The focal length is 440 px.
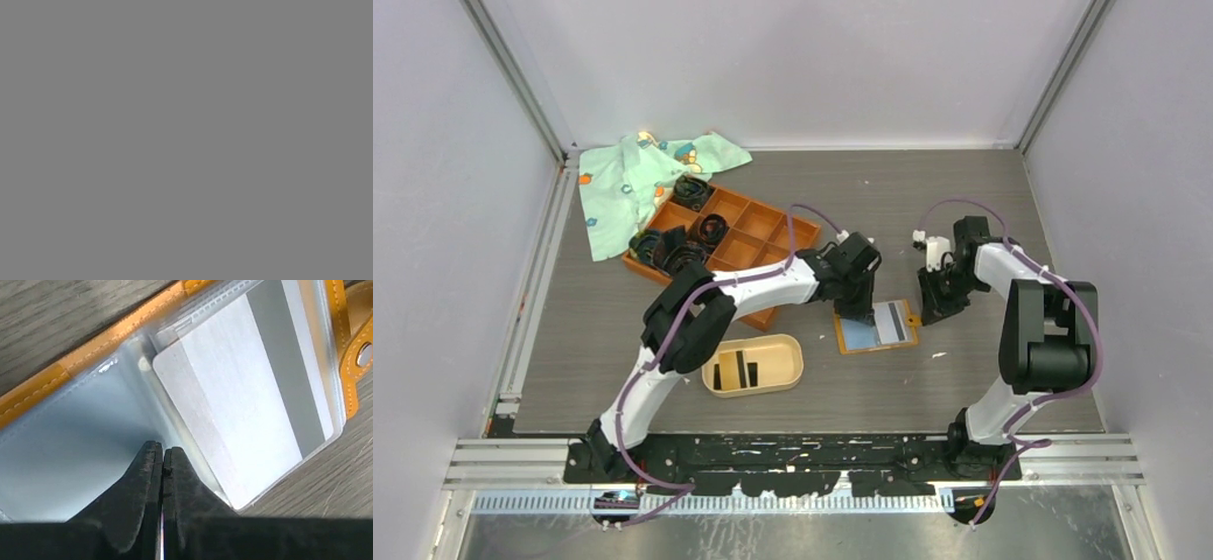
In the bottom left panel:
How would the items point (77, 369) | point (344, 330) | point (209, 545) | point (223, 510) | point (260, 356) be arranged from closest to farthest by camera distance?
point (209, 545) → point (223, 510) → point (77, 369) → point (260, 356) → point (344, 330)

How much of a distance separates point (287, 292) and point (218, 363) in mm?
32

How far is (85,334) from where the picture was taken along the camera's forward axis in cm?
12.3

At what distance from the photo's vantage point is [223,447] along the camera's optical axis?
0.158m

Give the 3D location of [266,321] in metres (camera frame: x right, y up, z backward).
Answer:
(0.026, 0.032, -0.141)

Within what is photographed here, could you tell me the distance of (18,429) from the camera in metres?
0.120

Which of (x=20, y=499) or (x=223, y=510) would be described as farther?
(x=20, y=499)

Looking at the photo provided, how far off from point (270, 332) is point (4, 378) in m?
0.084

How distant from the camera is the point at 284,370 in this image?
0.509 feet

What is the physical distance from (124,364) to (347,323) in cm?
9.2

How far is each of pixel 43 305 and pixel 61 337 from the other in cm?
1.0

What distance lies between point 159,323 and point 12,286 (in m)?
0.042

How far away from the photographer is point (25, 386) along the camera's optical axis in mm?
120

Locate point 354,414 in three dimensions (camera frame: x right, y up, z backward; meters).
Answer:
(0.081, 0.003, -0.215)

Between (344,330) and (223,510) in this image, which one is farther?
(344,330)

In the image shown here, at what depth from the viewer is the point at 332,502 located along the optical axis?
0.246m

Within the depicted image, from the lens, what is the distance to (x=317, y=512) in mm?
242

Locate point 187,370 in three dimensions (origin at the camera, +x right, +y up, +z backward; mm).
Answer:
(0, 15, -135)

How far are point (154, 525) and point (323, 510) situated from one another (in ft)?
0.617

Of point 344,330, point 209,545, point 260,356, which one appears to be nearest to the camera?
point 209,545

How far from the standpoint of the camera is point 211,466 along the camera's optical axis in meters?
0.161

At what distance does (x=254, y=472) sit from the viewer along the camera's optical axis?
174mm
